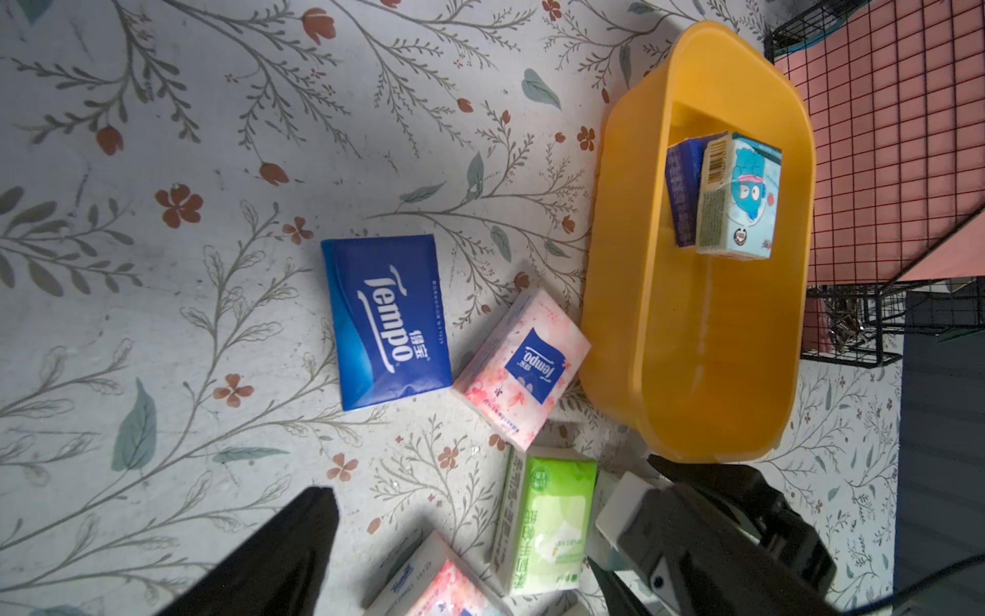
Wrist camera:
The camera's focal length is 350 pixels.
Cam-frame TCP up/down to face the dark blue Tempo packet near (385, 287)	Up
forward gripper travel left to the pink packet near (517, 375)	92 millimetres
the dark blue Tempo packet near (385, 287) depth value	161 millimetres
